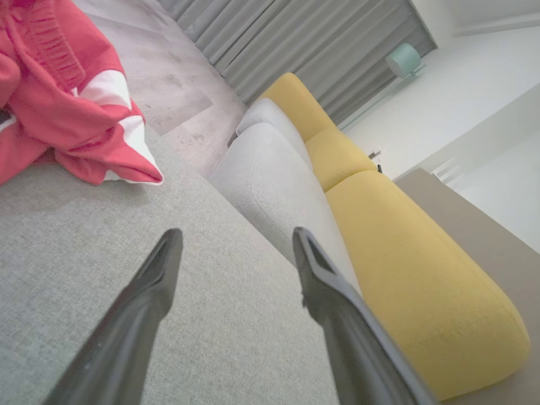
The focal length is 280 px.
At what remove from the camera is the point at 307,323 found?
37.7cm

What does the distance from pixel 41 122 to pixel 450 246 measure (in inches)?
44.74

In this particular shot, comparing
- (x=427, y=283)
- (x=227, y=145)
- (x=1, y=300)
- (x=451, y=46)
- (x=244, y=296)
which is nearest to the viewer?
(x=1, y=300)

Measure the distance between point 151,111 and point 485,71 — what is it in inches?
97.07

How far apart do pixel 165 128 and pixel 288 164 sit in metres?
0.623

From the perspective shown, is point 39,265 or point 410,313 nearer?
point 39,265

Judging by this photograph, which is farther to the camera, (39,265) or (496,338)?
(496,338)

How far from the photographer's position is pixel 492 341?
747 millimetres

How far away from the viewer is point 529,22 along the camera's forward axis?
90.01 inches

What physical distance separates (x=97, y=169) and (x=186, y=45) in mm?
3147

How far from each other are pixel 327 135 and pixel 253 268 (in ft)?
7.838

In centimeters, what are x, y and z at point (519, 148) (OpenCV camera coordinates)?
(153.8, -33.1, 184.2)

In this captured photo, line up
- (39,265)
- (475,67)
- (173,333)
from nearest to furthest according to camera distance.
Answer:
1. (39,265)
2. (173,333)
3. (475,67)

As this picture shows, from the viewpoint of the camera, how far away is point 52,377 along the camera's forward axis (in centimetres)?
12.3

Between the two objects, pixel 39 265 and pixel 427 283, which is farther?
pixel 427 283

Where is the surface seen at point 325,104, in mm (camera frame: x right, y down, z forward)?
(690, -1242, 3642)

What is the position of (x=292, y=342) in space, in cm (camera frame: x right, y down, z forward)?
(2.6, 16.3, 31.6)

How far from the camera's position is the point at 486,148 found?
1895 millimetres

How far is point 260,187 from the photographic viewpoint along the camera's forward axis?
2.413ft

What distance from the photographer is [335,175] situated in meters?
1.840

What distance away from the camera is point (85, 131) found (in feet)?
0.561

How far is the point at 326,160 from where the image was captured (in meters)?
2.128

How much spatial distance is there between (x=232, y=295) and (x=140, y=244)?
109mm
